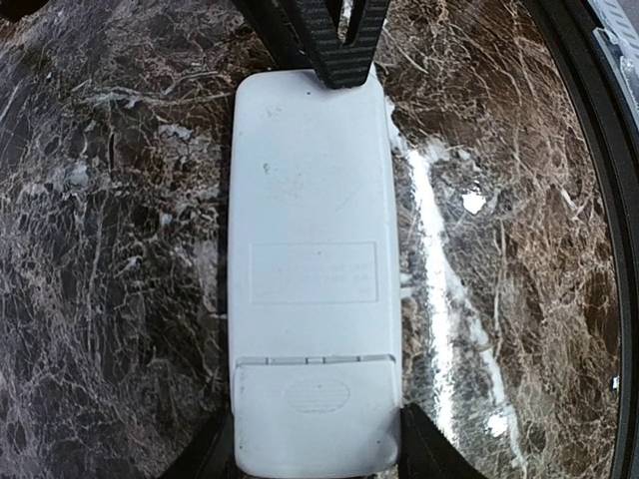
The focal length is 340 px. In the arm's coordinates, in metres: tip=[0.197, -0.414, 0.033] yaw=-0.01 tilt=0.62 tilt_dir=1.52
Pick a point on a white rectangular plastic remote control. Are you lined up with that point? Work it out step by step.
White rectangular plastic remote control: pixel (316, 314)
Spot straight below the gripper: (319, 422)
Offset right in the image ≈ 0.000 m
Offset up in the image ≈ 0.033 m
Image right, in the arm's axes = (cos(yaw), sin(yaw)) = (cos(-0.01), sin(-0.01)) = (1.000, -0.010)
Image up, in the arm's axes = (-sin(yaw), cos(yaw)) = (0.010, 1.000)
Move = offset right · image right + offset up · image up = 0.000 · (1.000, -0.010) + 0.033 · (0.010, 1.000) = (0.000, 0.033) m
New position = tip + move = (0.197, -0.414) + (0.000, 0.033) = (0.197, -0.381) m
Distance to move = √(0.000² + 0.033²) = 0.033 m
Lined up (within 0.02 m)? 0.033 ≥ 0.02, so no
